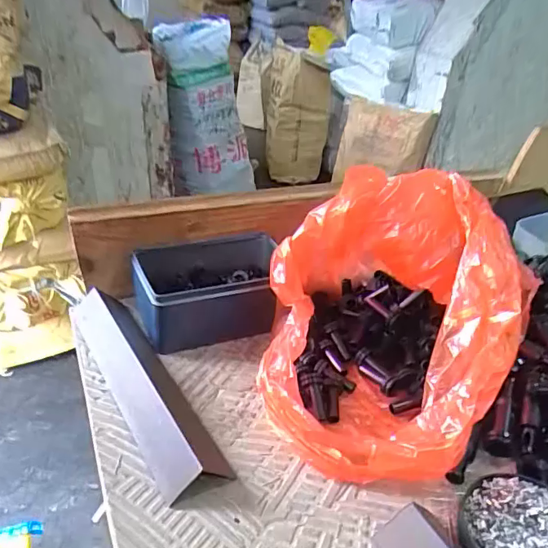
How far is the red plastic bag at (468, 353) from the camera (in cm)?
39.4
